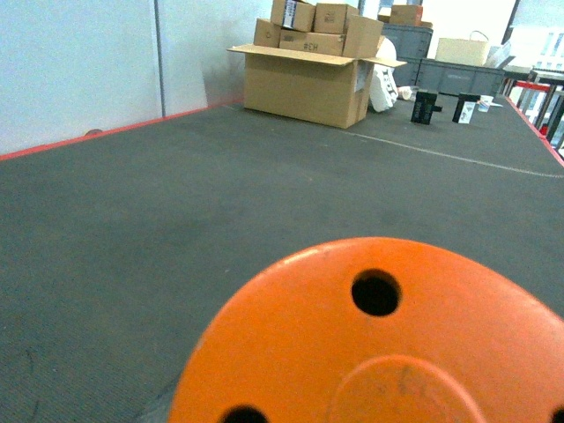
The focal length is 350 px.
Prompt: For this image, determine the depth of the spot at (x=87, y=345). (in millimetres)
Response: 382 millimetres

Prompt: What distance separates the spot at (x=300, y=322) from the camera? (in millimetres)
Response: 69 millimetres

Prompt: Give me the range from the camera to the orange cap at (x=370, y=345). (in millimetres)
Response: 66 millimetres

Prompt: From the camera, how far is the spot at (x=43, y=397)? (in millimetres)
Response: 327 millimetres

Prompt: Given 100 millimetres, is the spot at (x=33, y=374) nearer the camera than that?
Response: no

